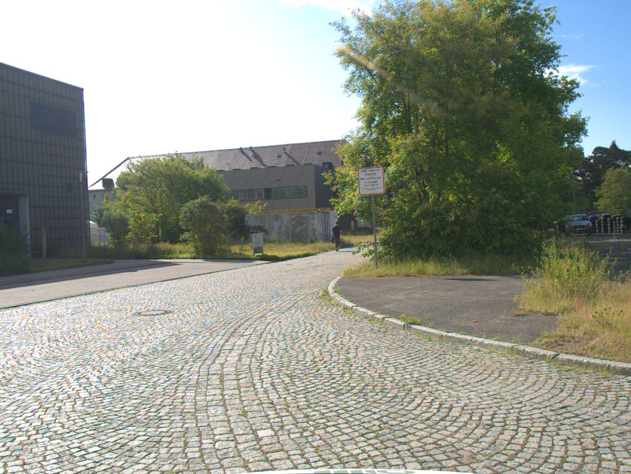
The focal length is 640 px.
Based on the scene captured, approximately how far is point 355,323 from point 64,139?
3403 cm

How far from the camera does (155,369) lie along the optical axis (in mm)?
7366

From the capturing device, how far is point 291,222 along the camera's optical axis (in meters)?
47.2

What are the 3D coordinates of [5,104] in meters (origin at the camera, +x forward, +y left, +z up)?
(34.69, 16.68, 6.83)

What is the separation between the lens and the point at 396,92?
19648mm

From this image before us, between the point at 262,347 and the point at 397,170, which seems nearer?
the point at 262,347

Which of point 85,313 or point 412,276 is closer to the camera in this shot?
point 85,313

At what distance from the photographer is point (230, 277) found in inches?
834

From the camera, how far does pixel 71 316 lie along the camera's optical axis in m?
12.7

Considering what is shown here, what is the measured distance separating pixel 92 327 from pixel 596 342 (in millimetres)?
7986

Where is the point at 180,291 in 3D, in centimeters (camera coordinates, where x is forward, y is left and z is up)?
(1676, 354, -135)

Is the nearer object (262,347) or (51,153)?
(262,347)

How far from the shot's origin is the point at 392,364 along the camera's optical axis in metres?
7.06

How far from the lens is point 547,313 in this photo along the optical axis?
9.36 metres

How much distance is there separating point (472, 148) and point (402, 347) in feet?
42.2

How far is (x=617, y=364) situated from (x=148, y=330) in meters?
7.13

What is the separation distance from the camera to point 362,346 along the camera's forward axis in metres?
8.24

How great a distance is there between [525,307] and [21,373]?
709 centimetres

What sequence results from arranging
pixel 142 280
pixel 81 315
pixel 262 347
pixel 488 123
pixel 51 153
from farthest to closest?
pixel 51 153, pixel 142 280, pixel 488 123, pixel 81 315, pixel 262 347

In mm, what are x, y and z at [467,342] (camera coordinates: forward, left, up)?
(8001, -1914, -1263)

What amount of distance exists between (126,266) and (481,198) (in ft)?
53.3

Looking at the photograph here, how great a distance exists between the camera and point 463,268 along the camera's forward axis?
1709 cm

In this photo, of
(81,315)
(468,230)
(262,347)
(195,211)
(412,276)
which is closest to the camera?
(262,347)
